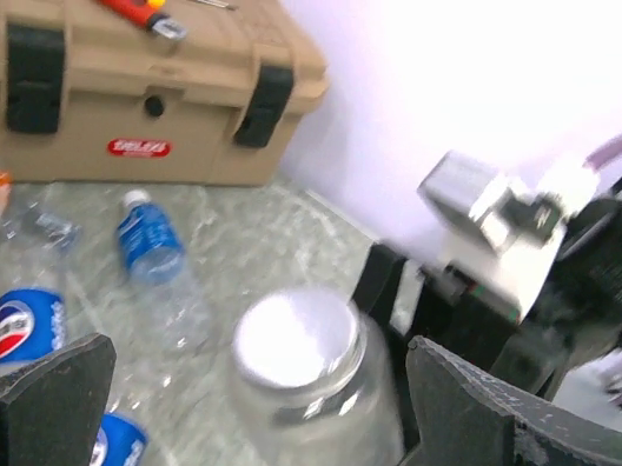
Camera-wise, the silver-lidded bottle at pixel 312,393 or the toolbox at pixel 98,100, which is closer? silver-lidded bottle
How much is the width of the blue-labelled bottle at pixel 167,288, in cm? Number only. 6
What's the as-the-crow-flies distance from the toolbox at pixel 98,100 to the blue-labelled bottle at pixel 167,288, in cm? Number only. 21
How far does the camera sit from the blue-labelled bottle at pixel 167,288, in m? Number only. 0.57
